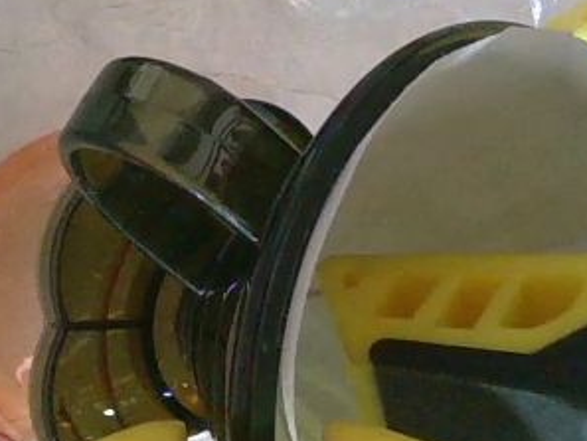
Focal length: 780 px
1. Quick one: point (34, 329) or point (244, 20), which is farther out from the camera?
point (244, 20)
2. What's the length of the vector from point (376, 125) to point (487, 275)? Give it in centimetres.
2.8
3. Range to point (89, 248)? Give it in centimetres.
16.3
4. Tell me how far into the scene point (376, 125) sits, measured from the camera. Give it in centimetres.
10.9
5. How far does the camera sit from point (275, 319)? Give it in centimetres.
9.6
